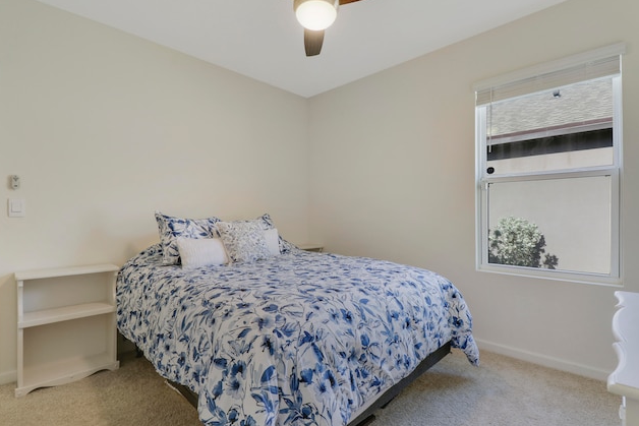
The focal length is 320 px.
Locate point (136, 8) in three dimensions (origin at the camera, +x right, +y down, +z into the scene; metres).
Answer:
(-1.34, -1.50, 2.31)

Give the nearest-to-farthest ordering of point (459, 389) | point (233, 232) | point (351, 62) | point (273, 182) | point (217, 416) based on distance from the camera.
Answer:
point (217, 416)
point (459, 389)
point (233, 232)
point (351, 62)
point (273, 182)

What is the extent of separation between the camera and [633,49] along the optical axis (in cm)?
201

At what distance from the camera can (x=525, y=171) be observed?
251 centimetres

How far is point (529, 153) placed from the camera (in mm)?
2496

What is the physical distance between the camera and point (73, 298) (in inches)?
92.6

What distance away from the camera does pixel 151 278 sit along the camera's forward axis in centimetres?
207

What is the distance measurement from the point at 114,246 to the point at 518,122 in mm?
3409

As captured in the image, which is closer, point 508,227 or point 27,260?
point 27,260

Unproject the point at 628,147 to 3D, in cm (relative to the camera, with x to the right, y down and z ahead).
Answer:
(196, -41, 202)

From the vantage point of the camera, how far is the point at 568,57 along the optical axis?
2.22 m

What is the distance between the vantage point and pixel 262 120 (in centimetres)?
361

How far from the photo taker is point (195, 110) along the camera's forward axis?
3.05 m

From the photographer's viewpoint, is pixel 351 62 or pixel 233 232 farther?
pixel 351 62

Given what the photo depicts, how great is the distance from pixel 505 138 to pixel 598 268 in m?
1.15

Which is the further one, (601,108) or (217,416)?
(601,108)

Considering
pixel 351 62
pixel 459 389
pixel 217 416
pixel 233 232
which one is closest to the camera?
pixel 217 416

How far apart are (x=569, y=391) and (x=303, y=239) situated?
2.83 m

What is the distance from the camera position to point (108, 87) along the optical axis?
2.53m

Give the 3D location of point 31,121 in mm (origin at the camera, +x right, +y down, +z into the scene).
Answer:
(-2017, -640, 2204)

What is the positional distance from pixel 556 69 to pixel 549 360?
210cm

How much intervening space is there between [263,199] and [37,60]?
2.14 m

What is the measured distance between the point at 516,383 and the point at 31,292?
334 centimetres
